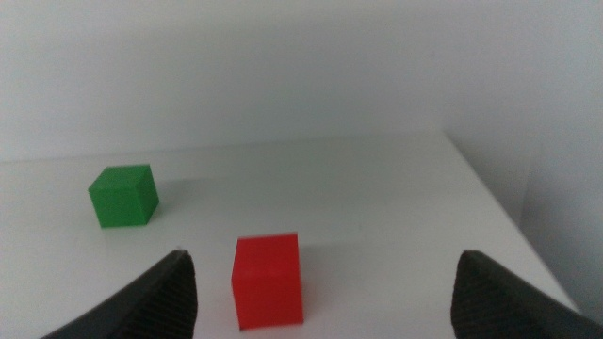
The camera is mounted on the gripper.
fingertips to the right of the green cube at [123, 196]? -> yes
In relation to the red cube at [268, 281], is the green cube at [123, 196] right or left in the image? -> left
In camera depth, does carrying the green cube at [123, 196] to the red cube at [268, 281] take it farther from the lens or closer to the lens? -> closer
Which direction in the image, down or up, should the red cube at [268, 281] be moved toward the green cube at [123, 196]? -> up
